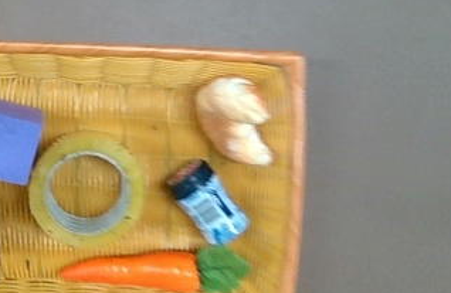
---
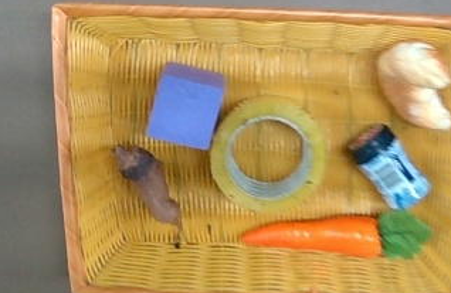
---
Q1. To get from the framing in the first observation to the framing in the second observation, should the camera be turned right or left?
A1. Left

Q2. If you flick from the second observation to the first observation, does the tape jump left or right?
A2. Left

